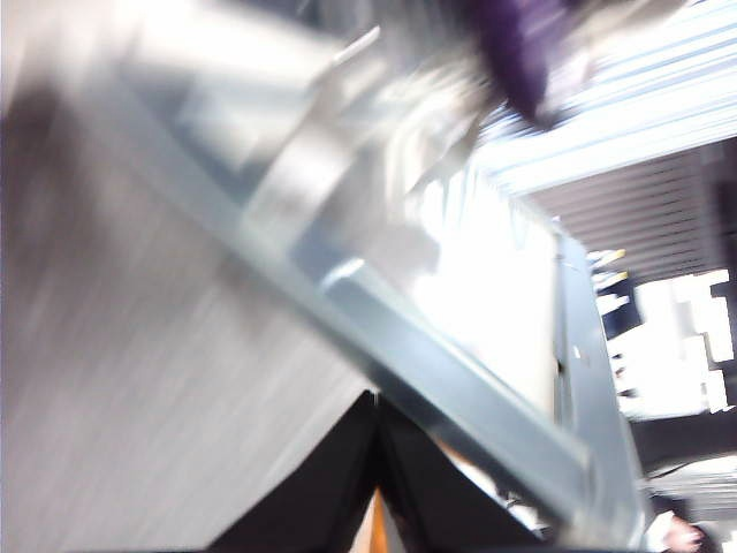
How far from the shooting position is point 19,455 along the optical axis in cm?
13.3

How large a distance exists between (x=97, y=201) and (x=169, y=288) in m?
0.039

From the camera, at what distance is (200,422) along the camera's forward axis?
0.629ft

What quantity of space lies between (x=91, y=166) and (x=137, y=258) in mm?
33

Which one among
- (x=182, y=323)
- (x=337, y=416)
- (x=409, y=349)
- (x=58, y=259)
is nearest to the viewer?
(x=409, y=349)

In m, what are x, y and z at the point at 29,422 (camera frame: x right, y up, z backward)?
(-0.091, -0.038, -0.137)

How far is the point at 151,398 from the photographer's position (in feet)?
0.572

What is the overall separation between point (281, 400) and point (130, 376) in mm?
83

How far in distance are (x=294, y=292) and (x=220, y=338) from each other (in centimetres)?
7.6

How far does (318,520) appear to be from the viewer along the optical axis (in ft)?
0.238

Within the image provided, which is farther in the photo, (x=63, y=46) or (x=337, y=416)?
(x=337, y=416)

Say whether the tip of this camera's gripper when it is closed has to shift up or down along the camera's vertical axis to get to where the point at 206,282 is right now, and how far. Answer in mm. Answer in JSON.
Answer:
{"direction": "up", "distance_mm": 27}

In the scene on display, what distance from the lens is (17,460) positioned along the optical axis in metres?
0.133

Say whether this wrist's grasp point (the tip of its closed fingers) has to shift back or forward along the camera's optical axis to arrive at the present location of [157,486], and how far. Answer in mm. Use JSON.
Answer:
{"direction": "forward", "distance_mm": 46}

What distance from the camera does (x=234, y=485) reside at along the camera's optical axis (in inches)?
7.91

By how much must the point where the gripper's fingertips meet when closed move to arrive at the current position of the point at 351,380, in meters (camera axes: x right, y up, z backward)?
(-0.016, -0.031, -0.182)

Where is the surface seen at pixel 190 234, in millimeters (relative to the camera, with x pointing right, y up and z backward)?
(-74, 17, -207)

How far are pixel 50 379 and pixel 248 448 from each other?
0.287ft

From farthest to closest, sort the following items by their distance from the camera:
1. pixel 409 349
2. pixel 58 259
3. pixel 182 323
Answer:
pixel 182 323
pixel 58 259
pixel 409 349

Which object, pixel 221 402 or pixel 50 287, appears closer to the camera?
pixel 50 287

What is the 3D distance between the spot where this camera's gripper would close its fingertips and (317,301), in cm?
3.4

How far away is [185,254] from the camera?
0.663 feet

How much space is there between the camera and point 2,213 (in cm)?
14.2

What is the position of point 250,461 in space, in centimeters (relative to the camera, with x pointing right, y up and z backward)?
(-5.1, -7.4, -21.2)

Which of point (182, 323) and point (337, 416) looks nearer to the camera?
point (182, 323)

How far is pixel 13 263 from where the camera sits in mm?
142

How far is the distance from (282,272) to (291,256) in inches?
0.65
